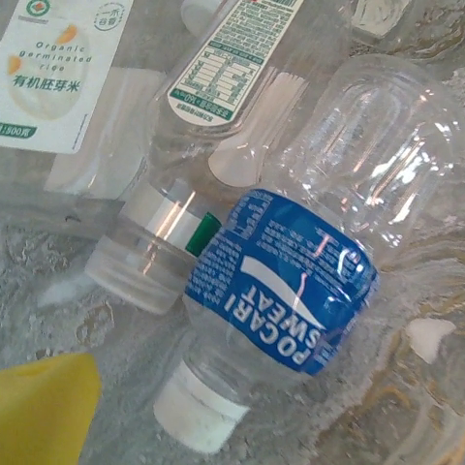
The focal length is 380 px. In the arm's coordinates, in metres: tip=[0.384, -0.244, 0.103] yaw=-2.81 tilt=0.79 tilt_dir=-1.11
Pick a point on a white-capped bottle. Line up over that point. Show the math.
White-capped bottle: at (282, 285)
Going straight down, the gripper lands at: (294, 373)
Offset right in the picture ≈ -0.003 m
Offset up in the picture ≈ 0.026 m
Picture right, in the arm's axes = (cos(yaw), sin(yaw)) = (cos(-2.81), sin(-2.81)) = (-0.946, -0.326)
Picture up, in the arm's axes = (-sin(yaw), cos(yaw)) = (0.326, -0.946)
Move = offset right × picture right + offset up × picture up = -0.003 × (-0.946, -0.326) + 0.026 × (0.326, -0.946) = (0.011, -0.024) m
Target = tip + move = (0.384, -0.244) + (0.011, -0.024) = (0.395, -0.268) m
Length of the move = √(0.011² + (-0.024)²) = 0.026 m
Lined up already (within 0.02 m)? 0.026 ≥ 0.02, so no
